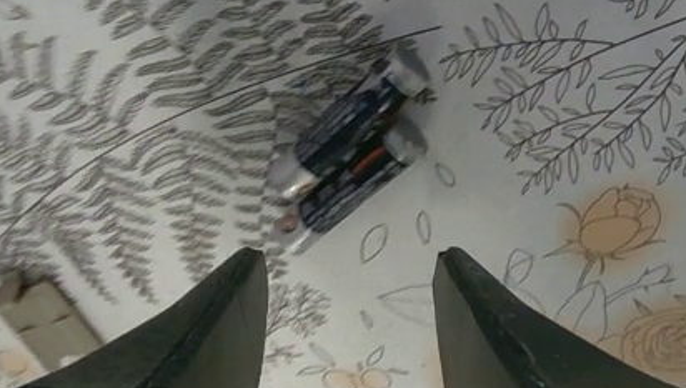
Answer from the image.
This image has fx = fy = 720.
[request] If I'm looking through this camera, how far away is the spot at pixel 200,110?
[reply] 16.5 centimetres.
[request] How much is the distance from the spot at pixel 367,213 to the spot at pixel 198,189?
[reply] 4.2 centimetres.
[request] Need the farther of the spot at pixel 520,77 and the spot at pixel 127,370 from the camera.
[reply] The spot at pixel 520,77.
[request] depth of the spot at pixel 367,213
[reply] 17.1 centimetres.
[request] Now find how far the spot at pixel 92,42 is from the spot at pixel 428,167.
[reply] 8.0 centimetres.
